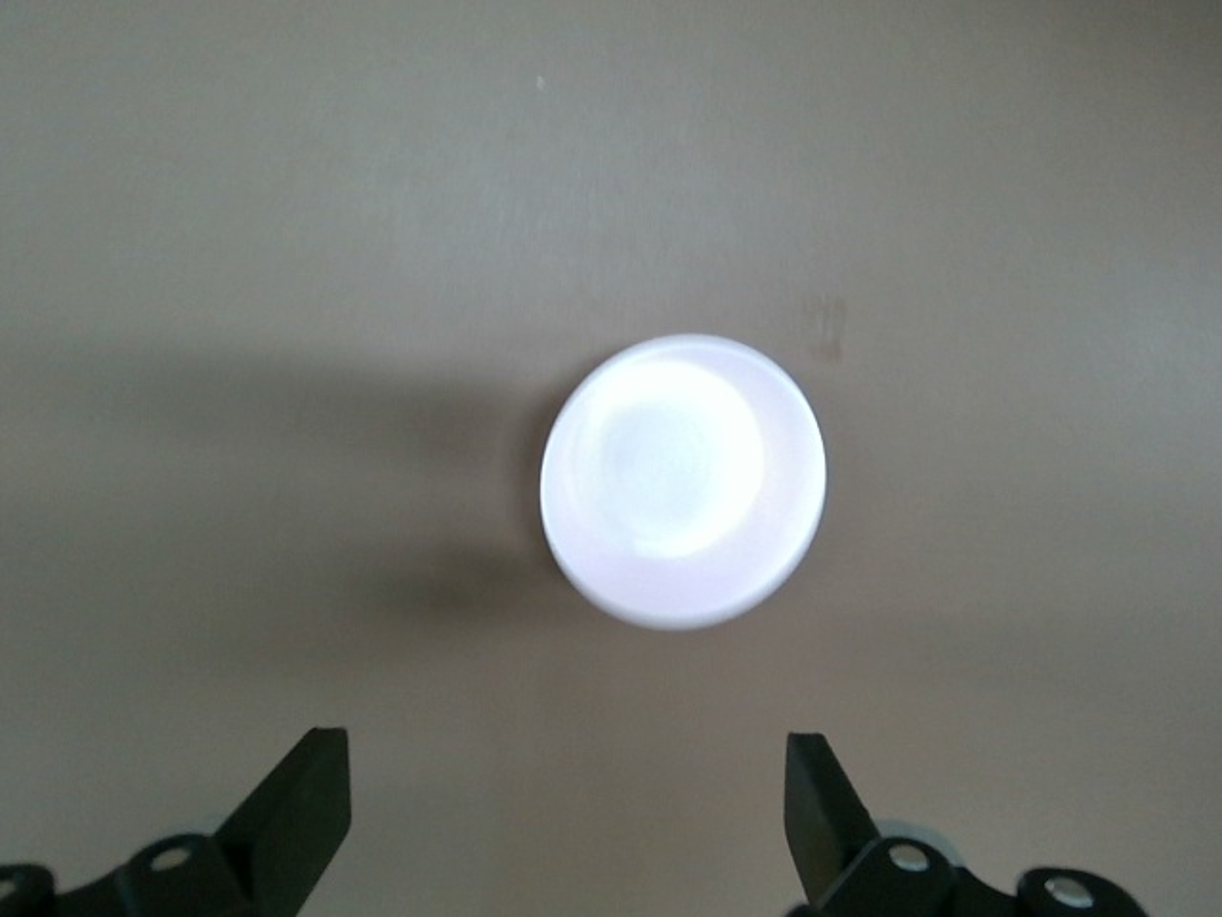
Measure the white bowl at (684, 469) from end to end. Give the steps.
Actual span ≈ 13.2 cm
Edges: (683, 335), (683, 627)
Apparent span = 627 − 335 = 292 px
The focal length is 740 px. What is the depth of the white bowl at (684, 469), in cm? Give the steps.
Distance = focal length × actual span ÷ apparent span = 740 × 13.2 ÷ 292 = 33.5 cm
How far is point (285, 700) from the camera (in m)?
0.328
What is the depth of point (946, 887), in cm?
9.8
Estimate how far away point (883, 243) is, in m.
0.331
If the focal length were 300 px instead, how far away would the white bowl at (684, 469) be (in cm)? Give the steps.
Distance = focal length × actual span ÷ apparent span = 300 × 13.2 ÷ 292 = 13.6 cm
